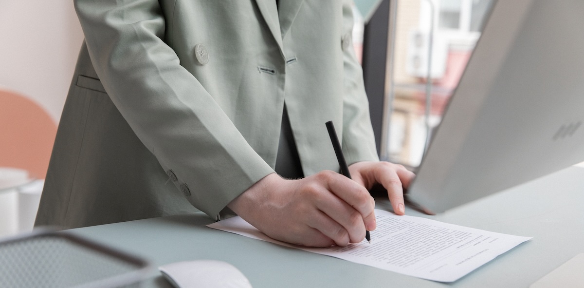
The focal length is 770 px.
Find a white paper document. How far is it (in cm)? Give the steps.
Location: (408, 247)
Opposite edges: (209, 226), (529, 238)
Size in the image = sqrt((529 - 209)^2 + (238 - 226)^2) = 320 px
Physical size: about 32.6 cm
Distance from the camera = focal length * physical size / size in the image = 770 * 32.6 / 320 = 78.4 cm
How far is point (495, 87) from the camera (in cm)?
57.2
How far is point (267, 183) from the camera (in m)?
0.85
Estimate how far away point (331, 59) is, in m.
1.10
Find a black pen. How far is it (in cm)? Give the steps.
Location: (340, 159)
Opposite edges: (329, 121), (370, 243)
Size in the image = sqrt((370 - 329)^2 + (243 - 121)^2) = 129 px
Physical size: about 13.8 cm
Distance from the camera = focal length * physical size / size in the image = 770 * 13.8 / 129 = 82.4 cm
